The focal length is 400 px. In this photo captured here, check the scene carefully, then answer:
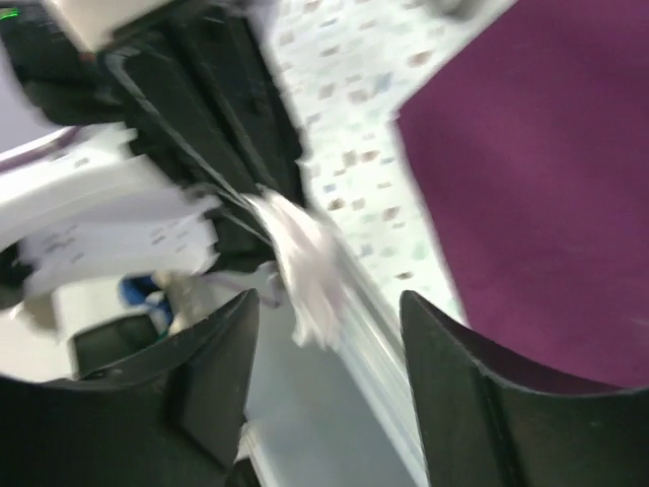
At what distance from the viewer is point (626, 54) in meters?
0.259

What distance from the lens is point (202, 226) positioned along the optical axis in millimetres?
499

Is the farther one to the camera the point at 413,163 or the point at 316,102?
the point at 316,102

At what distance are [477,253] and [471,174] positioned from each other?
0.238 feet

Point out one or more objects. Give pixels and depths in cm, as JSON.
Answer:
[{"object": "blurred gauze", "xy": [304, 264], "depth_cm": 16.8}, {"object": "cloth", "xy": [537, 183], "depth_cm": 31.5}]

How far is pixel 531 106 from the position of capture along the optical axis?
1.019 ft

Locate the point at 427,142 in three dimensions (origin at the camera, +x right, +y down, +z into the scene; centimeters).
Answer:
(9.4, -10.7, 39.6)

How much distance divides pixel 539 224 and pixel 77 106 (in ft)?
1.093

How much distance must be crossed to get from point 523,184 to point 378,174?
0.567ft

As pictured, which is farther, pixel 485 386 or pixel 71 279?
pixel 71 279

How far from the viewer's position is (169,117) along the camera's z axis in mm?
167

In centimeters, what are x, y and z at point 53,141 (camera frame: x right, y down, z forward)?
(-20.8, -8.1, 29.3)

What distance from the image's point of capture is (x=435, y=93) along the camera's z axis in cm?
38.1

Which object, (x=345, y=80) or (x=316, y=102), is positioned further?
(x=316, y=102)

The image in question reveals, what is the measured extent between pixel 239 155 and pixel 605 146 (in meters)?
0.253

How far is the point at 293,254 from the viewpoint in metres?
0.168

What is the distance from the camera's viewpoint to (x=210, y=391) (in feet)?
0.292

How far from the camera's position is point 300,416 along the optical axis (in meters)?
0.690
